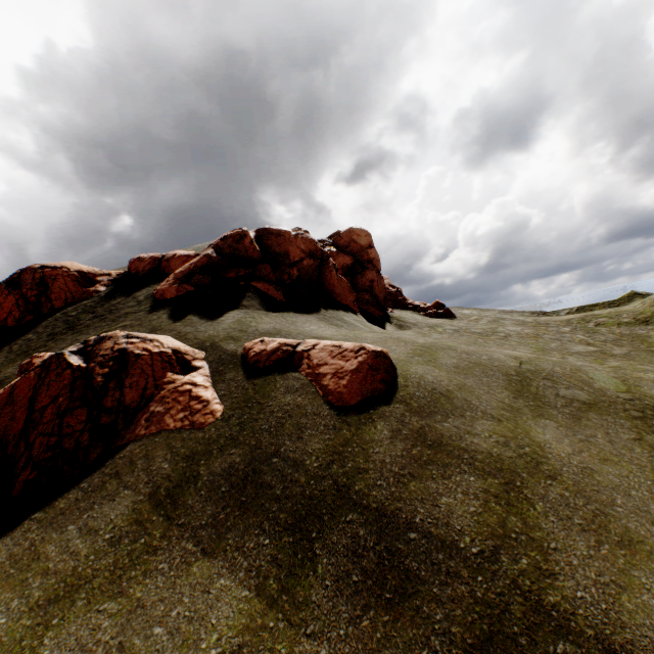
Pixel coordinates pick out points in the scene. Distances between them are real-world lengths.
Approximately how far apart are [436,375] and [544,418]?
3.15 meters

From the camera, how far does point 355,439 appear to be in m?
7.65

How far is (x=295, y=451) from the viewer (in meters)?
7.54

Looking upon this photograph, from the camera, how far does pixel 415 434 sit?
7.71 metres

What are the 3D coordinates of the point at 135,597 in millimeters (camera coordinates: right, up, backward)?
(-3184, -4491, -5434)

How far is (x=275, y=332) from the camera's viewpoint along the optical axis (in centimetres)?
1273

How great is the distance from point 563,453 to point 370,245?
23.9m

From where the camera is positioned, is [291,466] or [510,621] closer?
[510,621]

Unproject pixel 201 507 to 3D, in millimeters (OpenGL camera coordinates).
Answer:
(-2584, -3723, -6750)

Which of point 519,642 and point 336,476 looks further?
point 336,476

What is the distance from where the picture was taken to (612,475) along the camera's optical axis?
24.5 feet

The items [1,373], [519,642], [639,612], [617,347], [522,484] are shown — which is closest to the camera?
[519,642]

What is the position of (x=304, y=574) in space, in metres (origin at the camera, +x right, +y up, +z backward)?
(-0.38, -4.14, -5.46)

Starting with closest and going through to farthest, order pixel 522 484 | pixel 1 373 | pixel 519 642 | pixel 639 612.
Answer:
pixel 519 642
pixel 639 612
pixel 522 484
pixel 1 373

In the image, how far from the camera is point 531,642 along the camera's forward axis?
175 inches

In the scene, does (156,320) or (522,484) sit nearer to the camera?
(522,484)

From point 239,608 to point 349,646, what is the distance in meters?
1.79

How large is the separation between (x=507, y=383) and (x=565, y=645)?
7.73 metres

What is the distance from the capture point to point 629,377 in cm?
1280

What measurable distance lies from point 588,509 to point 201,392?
9417 mm

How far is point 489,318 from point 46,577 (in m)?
30.9

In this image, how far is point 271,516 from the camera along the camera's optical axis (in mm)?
6383

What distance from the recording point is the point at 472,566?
17.2 ft
